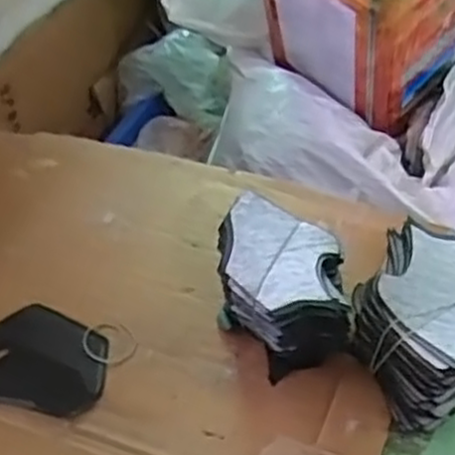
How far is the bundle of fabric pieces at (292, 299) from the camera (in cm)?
70.5
